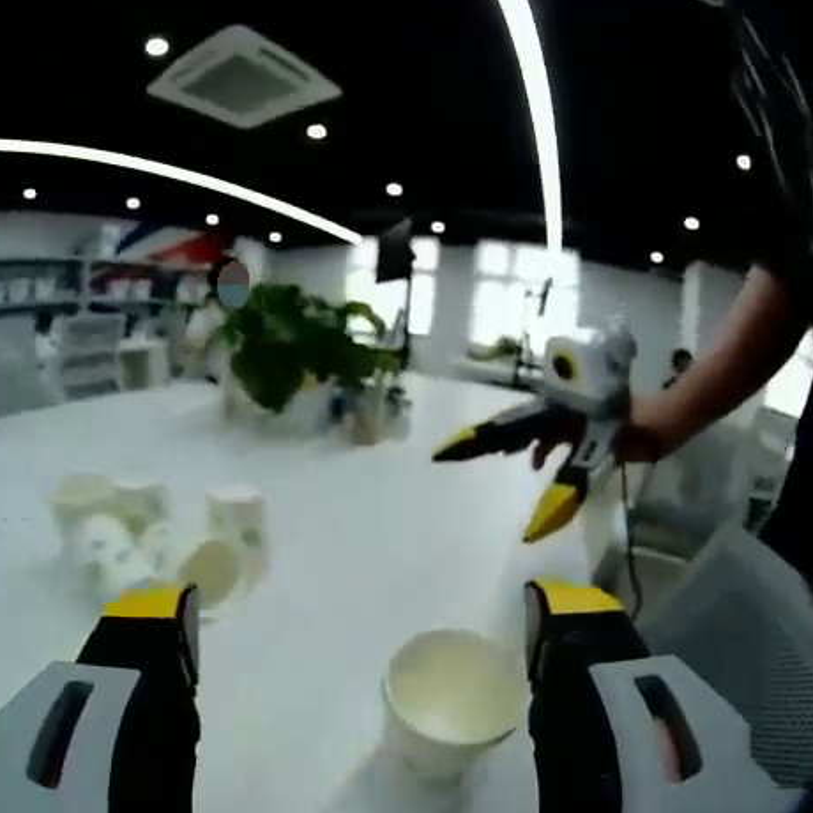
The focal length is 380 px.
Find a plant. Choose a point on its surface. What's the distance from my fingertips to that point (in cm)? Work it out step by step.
Where the fingertips would meet: pixel (344, 570), depth ≈ 12.4 cm
Plant: pixel (288, 334), depth ≈ 64.3 cm
Ahead = object depth - fingertip depth = 64.3 - 12.4 = 51.9 cm
Right of the fingertips ≈ -10.9 cm
Down from the fingertips ≈ -21.0 cm
Straight-line distance = √(ahead² + right² + down²) = √(51.9² + (-10.9)² + (-21.0)²) = 57.0 cm
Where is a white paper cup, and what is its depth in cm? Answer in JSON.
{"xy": [456, 693], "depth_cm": 14.2}
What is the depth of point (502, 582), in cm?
34.3
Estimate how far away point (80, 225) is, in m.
3.37
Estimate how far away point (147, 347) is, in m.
2.50
